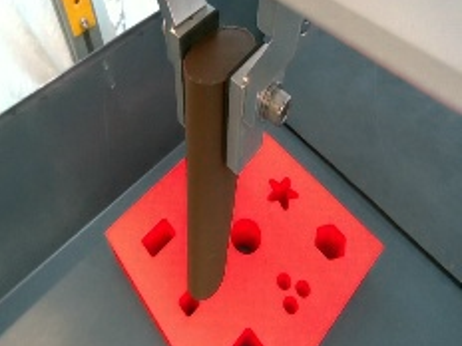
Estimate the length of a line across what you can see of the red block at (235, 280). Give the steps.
Physical size ≈ 22.8 cm
Edges: (170, 345), (325, 191)
Apparent size = √((325 - 170)² + (345 - 191)²) = 218 px
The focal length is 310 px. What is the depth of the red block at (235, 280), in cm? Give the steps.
Depth = focal length · physical size / apparent size = 310 · 22.8 / 218 = 32.4 cm
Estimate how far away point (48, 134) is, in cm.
36.1
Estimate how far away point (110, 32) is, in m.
0.420
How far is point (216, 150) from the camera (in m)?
0.135
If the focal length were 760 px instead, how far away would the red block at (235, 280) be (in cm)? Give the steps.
Depth = focal length · physical size / apparent size = 760 · 22.8 / 218 = 79.5 cm
